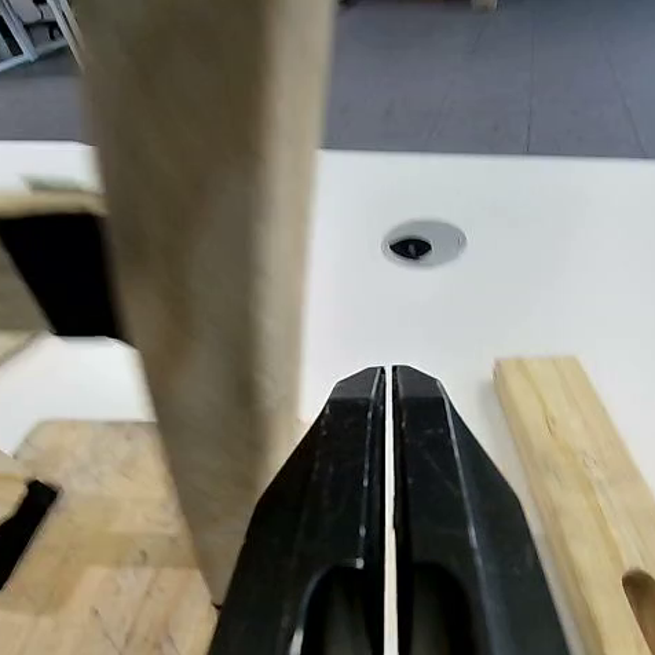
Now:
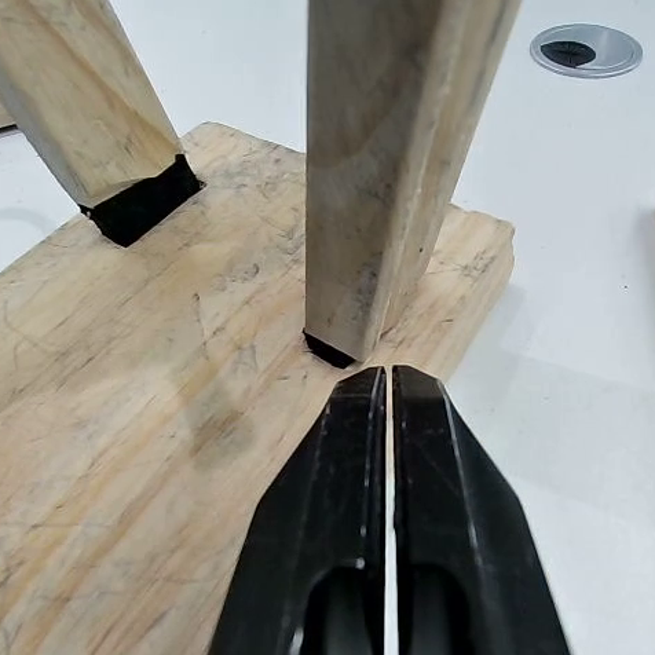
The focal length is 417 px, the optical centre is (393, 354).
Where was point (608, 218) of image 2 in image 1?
[459, 395]
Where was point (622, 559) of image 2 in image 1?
out of view
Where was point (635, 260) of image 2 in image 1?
[484, 431]
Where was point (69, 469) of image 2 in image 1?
out of view
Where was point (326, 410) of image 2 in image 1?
on the gripper
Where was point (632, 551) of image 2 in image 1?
out of view
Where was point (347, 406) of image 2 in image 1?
on the gripper
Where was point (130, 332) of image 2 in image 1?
out of view
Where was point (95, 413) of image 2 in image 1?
out of view
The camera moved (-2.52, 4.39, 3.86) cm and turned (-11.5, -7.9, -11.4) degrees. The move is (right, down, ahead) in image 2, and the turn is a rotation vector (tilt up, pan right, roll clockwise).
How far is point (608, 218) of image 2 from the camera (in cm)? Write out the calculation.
Same point in image 1: (459, 395)
Lens distortion: small
Corrected for the turn = (459, 395) rotated by (11.5, 7.9, 11.4) degrees = (518, 330)
Disparity in y = 330 - 218 = 112 px
Pixels from centre = 330 - 354 = -24 px
Depth = (focal length * move down - pixels from centre * move ahead) / disparity = (417 * 4.39 - (-24) * 3.86) / 112 = (1830.63 - (-92.64)) / 112 = 1923.27 / 112 = 17.2 cm
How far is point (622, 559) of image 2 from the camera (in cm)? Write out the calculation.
Same point in image 1: out of view, so can't triangulate
Estimated depth ≈ 11.0 cm
